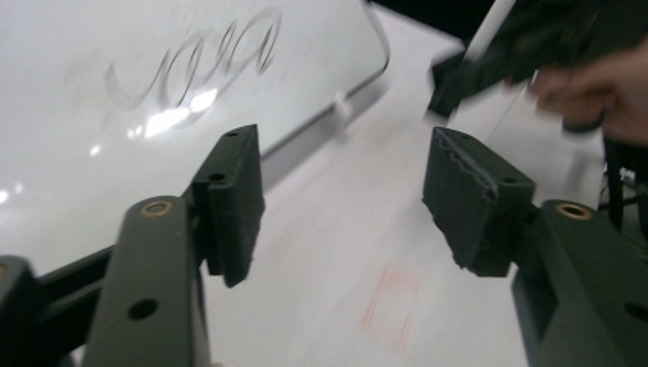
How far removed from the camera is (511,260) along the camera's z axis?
83mm

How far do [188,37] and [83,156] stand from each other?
9.9 cm

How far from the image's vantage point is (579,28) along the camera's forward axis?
18.8cm

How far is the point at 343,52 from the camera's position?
1.004 ft

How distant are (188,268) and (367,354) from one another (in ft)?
0.51

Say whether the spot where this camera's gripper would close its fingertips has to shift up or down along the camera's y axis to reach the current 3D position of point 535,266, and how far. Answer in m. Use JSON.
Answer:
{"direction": "down", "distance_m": 0.023}

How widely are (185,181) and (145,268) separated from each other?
147 millimetres

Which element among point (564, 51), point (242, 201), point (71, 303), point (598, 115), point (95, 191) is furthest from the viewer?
point (598, 115)

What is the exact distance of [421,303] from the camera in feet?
0.69

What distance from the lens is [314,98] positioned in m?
0.27

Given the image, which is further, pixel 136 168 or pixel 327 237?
pixel 327 237

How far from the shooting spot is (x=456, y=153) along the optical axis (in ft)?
0.31

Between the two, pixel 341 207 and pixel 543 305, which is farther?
pixel 341 207

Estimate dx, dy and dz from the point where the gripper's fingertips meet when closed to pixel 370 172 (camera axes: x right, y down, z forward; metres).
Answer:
(0.035, -0.005, 0.176)

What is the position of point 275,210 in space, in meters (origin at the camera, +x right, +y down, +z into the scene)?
(-0.035, 0.019, 0.242)

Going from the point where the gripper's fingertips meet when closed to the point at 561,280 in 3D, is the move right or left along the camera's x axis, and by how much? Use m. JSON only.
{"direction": "right", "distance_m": 0.039}

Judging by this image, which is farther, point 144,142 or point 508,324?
point 508,324

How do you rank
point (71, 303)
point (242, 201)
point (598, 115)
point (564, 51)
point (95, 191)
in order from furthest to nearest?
point (598, 115), point (564, 51), point (95, 191), point (242, 201), point (71, 303)

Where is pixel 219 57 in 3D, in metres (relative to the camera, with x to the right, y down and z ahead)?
(-0.071, -0.086, 0.225)

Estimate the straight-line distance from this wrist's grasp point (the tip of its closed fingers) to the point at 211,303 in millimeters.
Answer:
131

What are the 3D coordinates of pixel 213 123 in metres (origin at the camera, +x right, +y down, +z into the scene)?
(-0.072, -0.039, 0.214)

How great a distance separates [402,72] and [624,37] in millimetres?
234

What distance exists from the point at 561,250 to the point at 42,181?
201 millimetres

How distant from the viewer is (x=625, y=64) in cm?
19.8

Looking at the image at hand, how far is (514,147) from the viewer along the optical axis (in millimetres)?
342

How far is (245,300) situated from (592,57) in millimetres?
250

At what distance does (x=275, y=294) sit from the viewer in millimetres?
200
